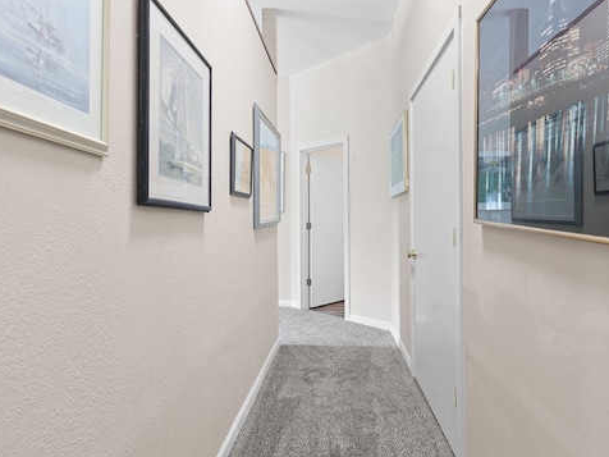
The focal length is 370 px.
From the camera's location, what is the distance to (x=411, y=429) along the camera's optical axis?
1.94 m

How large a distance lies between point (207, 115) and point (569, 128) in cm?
124

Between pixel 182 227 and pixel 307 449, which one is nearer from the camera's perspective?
pixel 182 227

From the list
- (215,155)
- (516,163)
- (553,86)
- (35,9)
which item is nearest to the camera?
(35,9)

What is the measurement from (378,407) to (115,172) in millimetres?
1943

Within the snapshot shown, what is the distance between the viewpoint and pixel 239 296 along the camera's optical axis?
202cm

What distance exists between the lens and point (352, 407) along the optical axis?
7.15 feet

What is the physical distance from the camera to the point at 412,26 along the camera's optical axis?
2.52m

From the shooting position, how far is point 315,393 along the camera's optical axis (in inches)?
93.4

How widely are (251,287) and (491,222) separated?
4.88 feet

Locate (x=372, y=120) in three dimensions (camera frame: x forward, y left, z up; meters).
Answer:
(3.75, -0.73, 1.13)

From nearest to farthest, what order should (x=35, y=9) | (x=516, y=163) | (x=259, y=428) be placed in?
1. (x=35, y=9)
2. (x=516, y=163)
3. (x=259, y=428)

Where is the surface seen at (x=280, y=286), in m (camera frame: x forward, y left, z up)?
(4.76, 0.28, -0.73)

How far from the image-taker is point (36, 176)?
70cm

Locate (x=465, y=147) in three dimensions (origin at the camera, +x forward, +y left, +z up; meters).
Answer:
(1.50, -0.69, 0.35)

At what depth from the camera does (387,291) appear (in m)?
3.68

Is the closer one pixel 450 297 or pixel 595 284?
pixel 595 284

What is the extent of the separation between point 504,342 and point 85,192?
126cm

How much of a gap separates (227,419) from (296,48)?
3.60m

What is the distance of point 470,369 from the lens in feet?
4.86

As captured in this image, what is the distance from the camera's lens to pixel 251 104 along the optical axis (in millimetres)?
2254

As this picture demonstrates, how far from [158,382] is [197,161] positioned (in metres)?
0.74

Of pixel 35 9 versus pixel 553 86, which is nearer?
pixel 35 9
